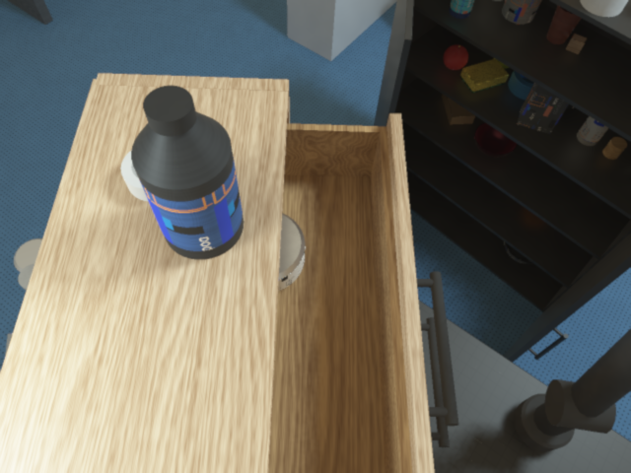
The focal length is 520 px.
Judging from the image, how far is point (x=557, y=409) from the bottle at (x=188, y=175)?

51.6 cm

How far off is point (x=563, y=391) from whoever took this picture?

60.1 cm

camera to point (x=402, y=243) distance pls

45.5 cm

Now find how far point (x=402, y=243) is from point (x=314, y=112).

188.7 cm

In this image, which is closer: the bottle at (x=188, y=175) or point (x=552, y=391)?

the bottle at (x=188, y=175)

the camera and point (x=314, y=112) more than 100 cm apart? Return a boolean.

true

Determine whether point (x=557, y=409) is located at a distance greater than 100 cm from the camera. Return a boolean.

false

